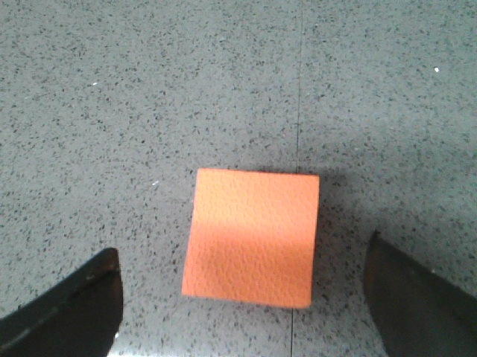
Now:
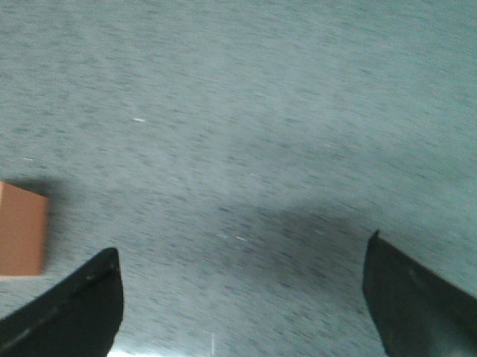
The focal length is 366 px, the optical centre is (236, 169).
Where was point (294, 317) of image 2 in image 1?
hidden
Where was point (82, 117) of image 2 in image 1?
[36, 87]
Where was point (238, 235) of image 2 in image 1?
hidden
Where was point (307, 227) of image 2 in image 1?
hidden
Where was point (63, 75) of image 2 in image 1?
[17, 48]
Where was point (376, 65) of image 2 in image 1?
out of view
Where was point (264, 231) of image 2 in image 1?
hidden
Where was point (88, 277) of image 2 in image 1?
on the gripper
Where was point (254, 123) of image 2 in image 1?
[221, 70]
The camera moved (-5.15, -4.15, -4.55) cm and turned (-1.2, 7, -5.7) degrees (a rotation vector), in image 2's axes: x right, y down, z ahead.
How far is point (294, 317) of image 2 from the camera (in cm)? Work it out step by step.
Same point in image 1: hidden, so can't triangulate
Depth ≈ 26.9 cm
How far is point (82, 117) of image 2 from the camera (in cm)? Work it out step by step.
Same point in image 1: (36, 87)
Lens distortion: small
With the camera's turn undone = (36, 87) rotated by (1.2, -7, 5.7) degrees = (-17, 49)
Shift in x = -17 - 82 = -99 px
Pixels from centre = -17 - 236 = -253 px
Depth = (focal length · move right - pixels from centre · move ahead) / shift = (366 · (-5.15) - (-253) · (-4.55)) / (-99) = (-1884.9 - 1151.15) / (-99) = -3036.05 / (-99) = 30.7 cm
